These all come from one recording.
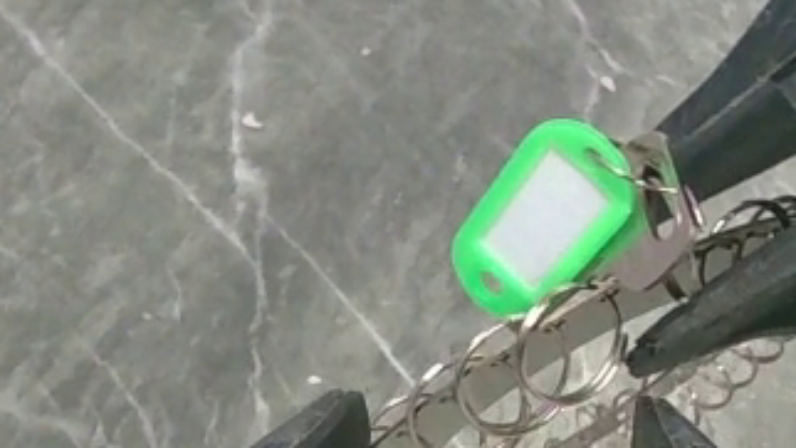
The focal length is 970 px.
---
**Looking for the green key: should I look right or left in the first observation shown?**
right

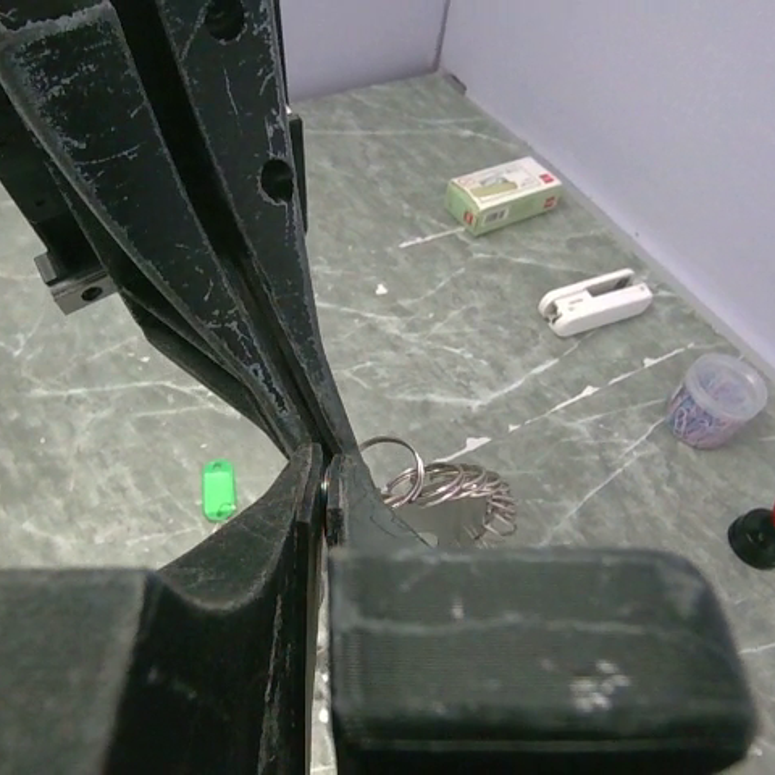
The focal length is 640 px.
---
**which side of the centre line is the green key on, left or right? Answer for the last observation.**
left

